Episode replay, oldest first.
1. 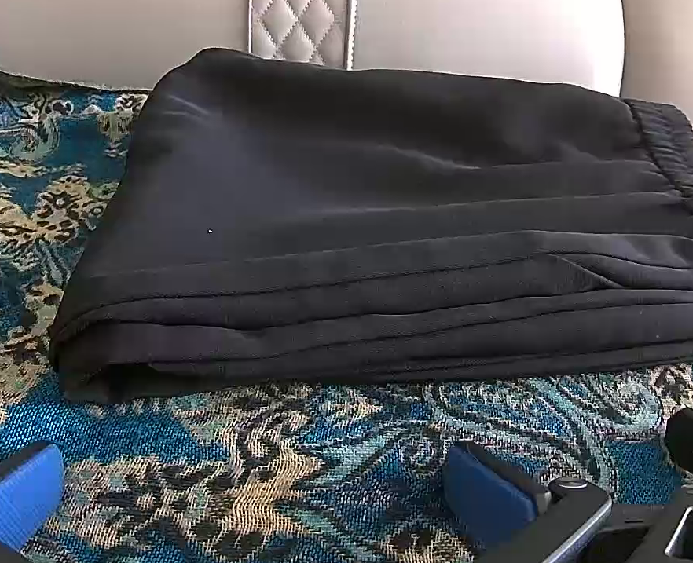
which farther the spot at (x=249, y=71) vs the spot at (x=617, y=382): The spot at (x=249, y=71)
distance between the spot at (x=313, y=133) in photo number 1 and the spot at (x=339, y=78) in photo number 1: 3.8 centimeters
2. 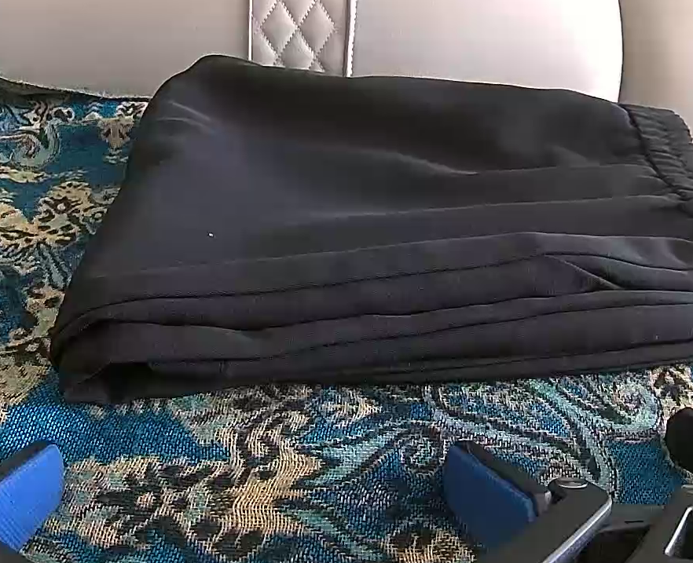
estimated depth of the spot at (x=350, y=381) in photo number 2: 17.6 centimeters
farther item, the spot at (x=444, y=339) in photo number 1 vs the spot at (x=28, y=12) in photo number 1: The spot at (x=28, y=12) in photo number 1
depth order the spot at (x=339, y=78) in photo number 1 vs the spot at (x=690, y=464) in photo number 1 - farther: The spot at (x=339, y=78) in photo number 1
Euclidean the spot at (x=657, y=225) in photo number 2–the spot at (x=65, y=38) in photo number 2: 46.6 centimeters
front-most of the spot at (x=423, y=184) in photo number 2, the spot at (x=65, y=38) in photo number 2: The spot at (x=423, y=184) in photo number 2
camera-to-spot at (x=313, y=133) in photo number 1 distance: 29.9 centimeters
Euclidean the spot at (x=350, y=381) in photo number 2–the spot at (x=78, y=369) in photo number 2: 8.1 centimeters
